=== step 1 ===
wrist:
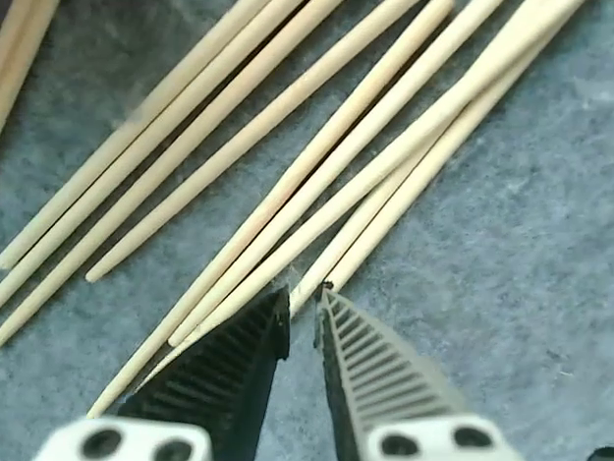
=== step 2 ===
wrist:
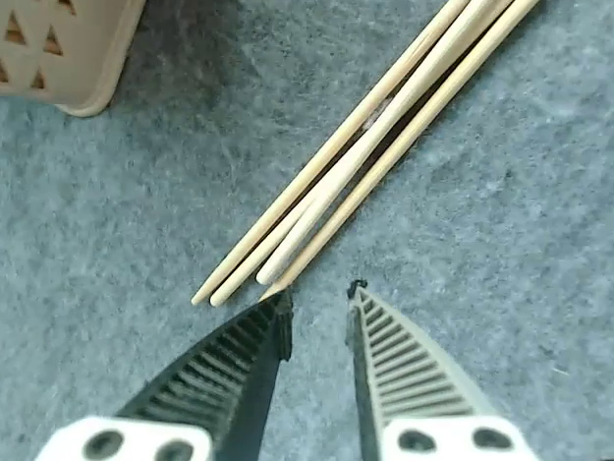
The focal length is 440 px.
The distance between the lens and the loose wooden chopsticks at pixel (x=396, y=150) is 16 centimetres.
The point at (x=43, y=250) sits 22 centimetres from the camera.
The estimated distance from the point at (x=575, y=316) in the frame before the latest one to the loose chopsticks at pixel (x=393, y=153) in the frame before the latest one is 8 centimetres.
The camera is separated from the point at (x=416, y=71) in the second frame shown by 15 centimetres.
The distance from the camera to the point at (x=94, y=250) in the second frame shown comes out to 21 centimetres.
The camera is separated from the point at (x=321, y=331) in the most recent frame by 18 centimetres.
